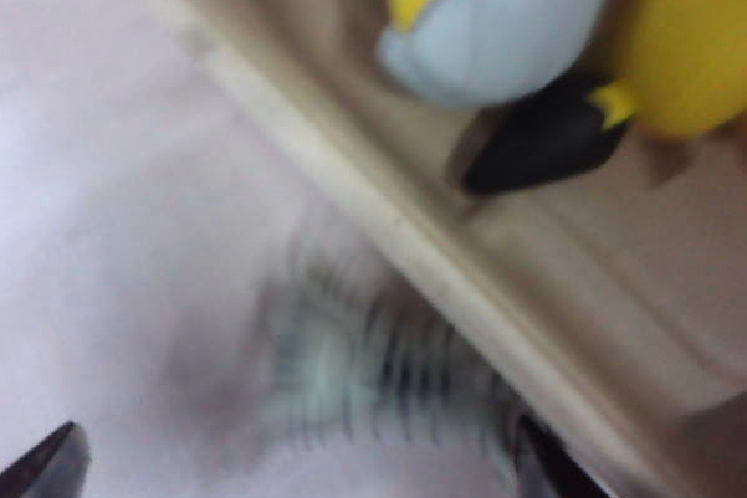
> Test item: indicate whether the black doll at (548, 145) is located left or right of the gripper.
right
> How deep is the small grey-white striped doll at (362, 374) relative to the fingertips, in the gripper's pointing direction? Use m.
0.020 metres
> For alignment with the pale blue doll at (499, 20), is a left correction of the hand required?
no
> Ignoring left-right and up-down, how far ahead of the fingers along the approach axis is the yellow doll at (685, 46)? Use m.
0.029 metres
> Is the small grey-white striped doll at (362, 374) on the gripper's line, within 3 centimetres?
yes
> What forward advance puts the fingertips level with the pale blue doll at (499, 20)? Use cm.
2.7 centimetres
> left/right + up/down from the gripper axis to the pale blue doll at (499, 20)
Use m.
right by 0.030 metres and up by 0.060 metres
